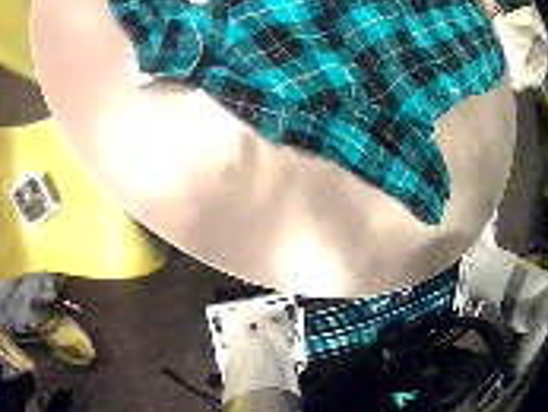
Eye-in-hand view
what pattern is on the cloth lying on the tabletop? It has a plaid pattern in teal and black with thin pale lines.
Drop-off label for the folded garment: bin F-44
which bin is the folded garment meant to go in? It should go in bin F-44.
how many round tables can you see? There is one round table.
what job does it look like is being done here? It looks like a piece of clothing or cloth is being handled on a table, maybe to fold or flatten it.
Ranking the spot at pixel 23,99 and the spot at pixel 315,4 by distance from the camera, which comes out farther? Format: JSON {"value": "spot at pixel 23,99"}
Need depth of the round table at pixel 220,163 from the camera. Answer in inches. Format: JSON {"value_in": 9.7}
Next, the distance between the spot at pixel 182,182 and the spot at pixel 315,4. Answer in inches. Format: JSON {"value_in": 10.0}
